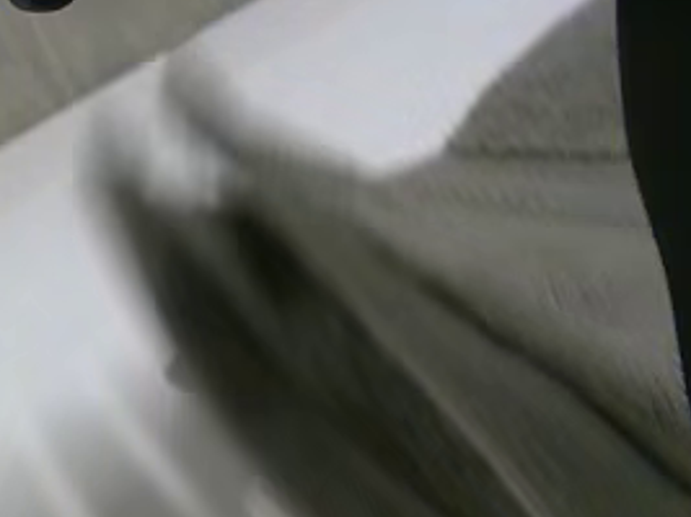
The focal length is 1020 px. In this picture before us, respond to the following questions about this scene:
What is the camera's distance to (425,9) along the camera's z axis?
0.587 m

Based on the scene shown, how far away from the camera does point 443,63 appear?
20.58 inches

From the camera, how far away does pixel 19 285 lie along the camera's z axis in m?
0.458

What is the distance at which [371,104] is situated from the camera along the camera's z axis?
50.9 cm

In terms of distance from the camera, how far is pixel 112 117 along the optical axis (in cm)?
60.8

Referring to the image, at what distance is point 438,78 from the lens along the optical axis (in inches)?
20.09

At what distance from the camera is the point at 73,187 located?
0.532m

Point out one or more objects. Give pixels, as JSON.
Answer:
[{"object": "towel", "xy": [524, 427]}]

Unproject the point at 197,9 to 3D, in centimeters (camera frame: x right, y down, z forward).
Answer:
(-10.0, -16.7, 69.5)

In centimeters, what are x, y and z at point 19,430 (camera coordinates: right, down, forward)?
(-12.2, 6.4, 36.8)

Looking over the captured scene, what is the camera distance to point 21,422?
37.2cm
